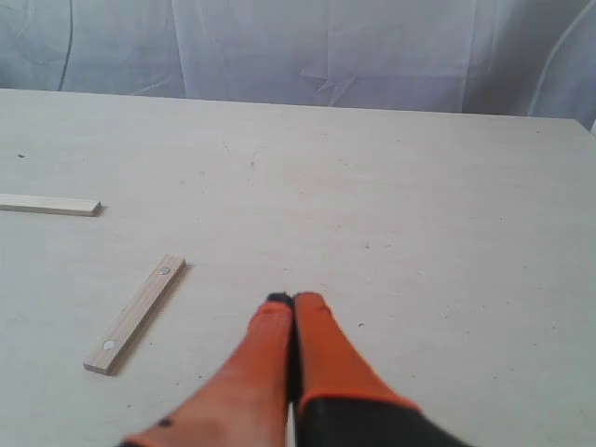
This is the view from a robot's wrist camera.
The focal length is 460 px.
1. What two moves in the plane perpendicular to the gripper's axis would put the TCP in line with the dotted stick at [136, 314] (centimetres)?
left 11.6 cm, then down 12.4 cm
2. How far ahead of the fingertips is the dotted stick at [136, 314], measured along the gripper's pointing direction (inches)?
7.5 in
